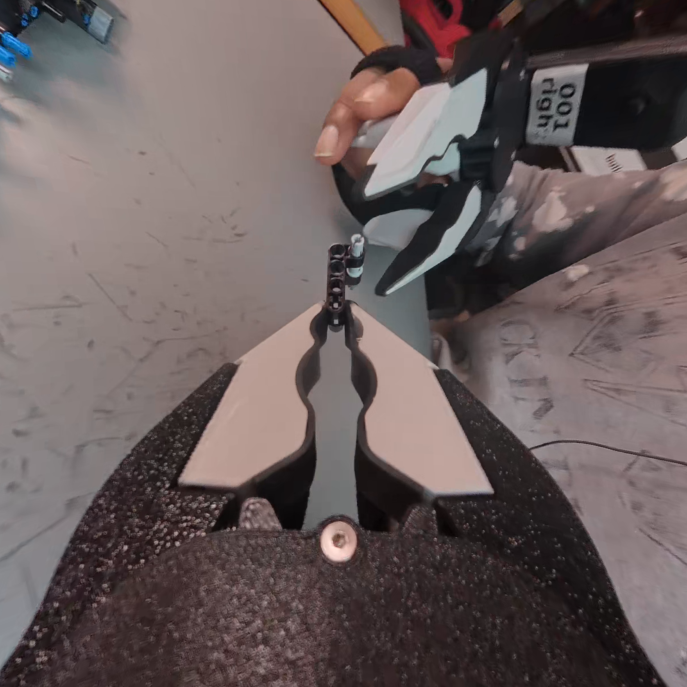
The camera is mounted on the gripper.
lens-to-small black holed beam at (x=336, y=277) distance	12.9 cm
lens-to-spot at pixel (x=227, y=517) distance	6.1 cm
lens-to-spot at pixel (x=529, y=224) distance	37.2 cm
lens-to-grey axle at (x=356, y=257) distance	13.0 cm
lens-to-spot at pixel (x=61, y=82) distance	15.7 cm
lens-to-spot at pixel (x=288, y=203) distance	24.5 cm
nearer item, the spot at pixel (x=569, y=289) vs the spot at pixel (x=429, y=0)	The spot at pixel (x=569, y=289)
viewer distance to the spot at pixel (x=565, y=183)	36.1 cm
